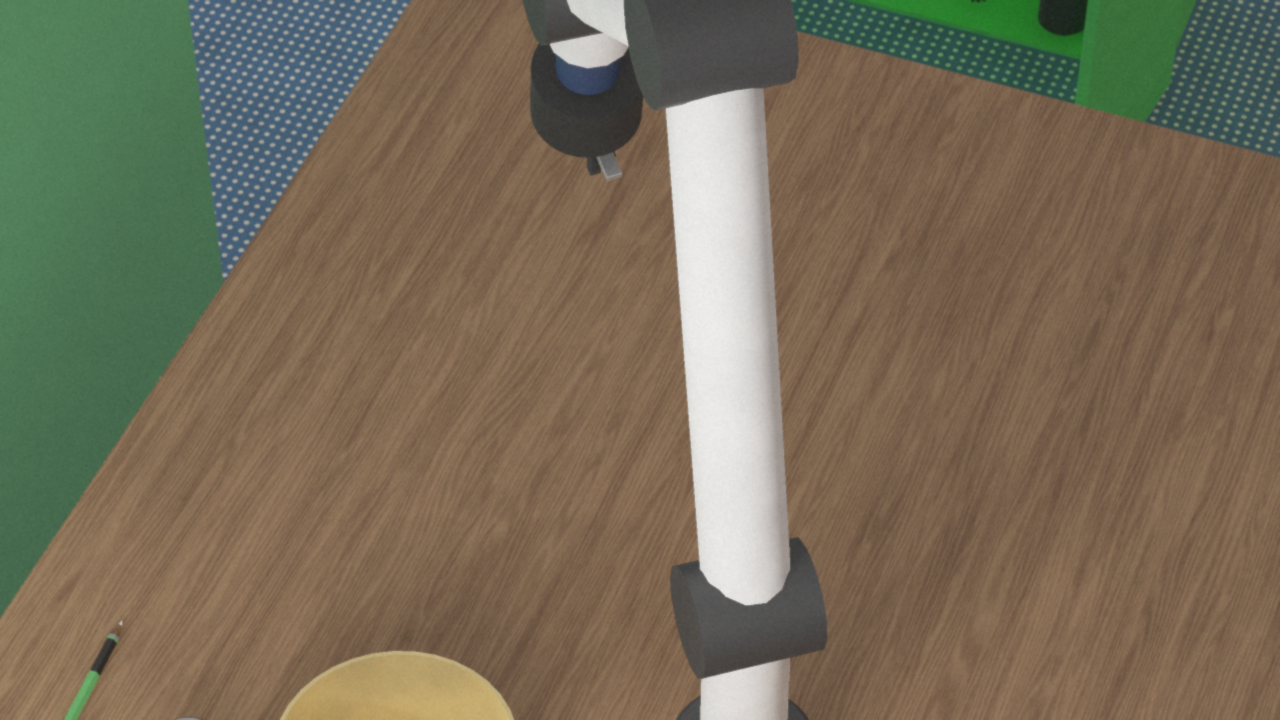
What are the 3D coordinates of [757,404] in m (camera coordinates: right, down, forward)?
(0.076, 0.029, 2.216)

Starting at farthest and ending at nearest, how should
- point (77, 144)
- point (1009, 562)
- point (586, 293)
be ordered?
point (77, 144), point (586, 293), point (1009, 562)

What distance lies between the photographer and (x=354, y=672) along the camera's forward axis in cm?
243.2

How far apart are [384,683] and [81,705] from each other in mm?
233

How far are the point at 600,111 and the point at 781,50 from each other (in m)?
0.380

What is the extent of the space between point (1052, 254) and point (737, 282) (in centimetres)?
72.6

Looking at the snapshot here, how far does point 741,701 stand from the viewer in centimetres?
236.9

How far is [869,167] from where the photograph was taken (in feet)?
9.517

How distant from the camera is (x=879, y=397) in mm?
2723

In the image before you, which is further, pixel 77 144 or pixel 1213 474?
pixel 77 144

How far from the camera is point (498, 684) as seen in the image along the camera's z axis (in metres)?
2.530

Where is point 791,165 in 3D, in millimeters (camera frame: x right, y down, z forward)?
(127, -164, 2902)

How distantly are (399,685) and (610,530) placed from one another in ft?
0.828

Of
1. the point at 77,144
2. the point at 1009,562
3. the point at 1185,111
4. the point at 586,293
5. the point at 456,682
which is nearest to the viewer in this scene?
the point at 456,682

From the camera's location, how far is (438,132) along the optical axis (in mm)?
2930

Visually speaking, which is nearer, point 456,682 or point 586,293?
point 456,682

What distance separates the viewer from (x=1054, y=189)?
2883mm

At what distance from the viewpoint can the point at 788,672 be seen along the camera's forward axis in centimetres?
238.0

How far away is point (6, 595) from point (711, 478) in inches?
48.54

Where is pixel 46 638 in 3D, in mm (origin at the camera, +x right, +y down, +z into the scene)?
(-440, 207, 2559)

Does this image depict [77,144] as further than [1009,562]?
Yes

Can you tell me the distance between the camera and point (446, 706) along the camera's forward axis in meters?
2.461

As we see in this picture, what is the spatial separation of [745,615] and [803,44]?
32.94 inches
